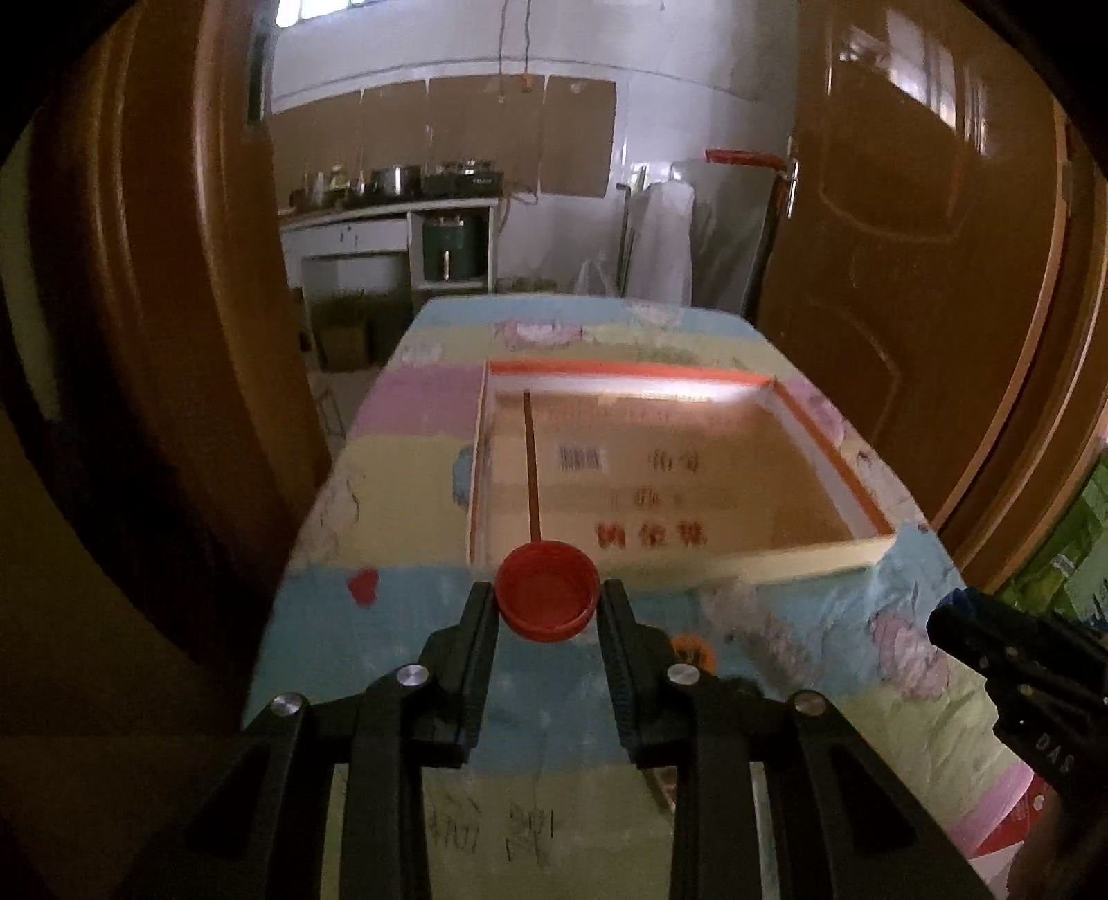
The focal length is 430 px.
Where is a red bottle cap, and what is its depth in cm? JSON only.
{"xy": [548, 592], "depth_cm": 12.0}
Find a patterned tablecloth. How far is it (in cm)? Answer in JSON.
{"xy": [430, 444], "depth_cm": 32.8}
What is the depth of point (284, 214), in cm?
130.3
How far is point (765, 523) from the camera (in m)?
0.280
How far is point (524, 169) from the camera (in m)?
1.624
